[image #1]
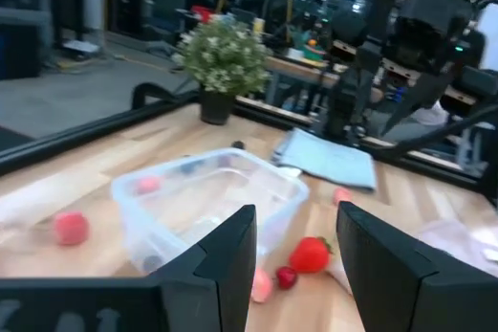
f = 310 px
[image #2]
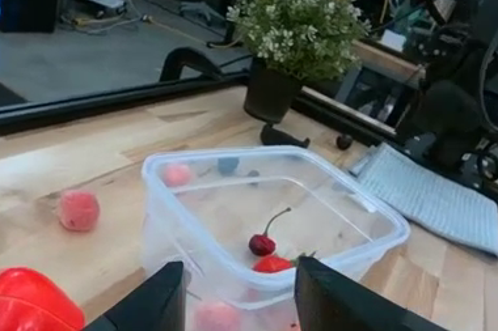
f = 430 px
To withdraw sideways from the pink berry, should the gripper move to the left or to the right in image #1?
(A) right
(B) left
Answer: (A)
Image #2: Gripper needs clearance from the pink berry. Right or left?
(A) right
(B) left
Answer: (A)
